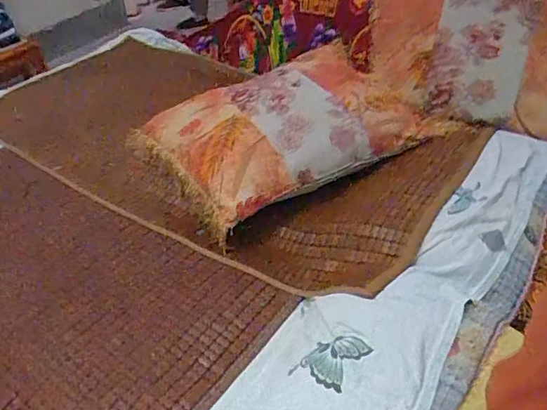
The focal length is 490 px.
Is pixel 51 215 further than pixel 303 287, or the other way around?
pixel 51 215

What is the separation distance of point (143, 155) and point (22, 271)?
0.438 metres

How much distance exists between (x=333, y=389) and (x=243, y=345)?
24.7 centimetres

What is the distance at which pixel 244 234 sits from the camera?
3.555ft

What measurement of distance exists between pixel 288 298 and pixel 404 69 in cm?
66.6

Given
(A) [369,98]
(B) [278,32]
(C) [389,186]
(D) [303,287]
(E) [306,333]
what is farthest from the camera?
(B) [278,32]

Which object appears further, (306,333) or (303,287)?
(303,287)

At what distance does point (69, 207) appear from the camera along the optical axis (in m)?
1.253

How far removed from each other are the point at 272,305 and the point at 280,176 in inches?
11.01

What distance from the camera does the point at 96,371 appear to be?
91.6 centimetres

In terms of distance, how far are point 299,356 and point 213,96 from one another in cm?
74.5

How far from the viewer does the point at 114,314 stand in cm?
101.1

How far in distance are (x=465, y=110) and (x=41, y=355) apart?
1.080 metres

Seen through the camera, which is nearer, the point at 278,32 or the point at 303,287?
the point at 303,287

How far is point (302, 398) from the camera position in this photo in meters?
0.747

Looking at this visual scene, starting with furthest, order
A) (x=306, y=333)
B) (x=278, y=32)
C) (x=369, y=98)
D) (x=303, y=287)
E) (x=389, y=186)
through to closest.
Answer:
(x=278, y=32)
(x=369, y=98)
(x=389, y=186)
(x=303, y=287)
(x=306, y=333)

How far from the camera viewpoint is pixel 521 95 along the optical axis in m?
1.148

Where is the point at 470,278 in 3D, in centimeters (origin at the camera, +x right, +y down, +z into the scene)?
(35.6, 13.2, 89.1)

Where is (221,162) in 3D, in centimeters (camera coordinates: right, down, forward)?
(-11.8, -9.6, 112.2)

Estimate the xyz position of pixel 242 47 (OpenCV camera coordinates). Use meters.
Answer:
(-0.110, -0.561, 1.761)

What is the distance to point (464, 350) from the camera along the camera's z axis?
764 millimetres

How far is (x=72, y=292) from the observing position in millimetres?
1126

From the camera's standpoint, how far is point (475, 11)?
1.233 meters
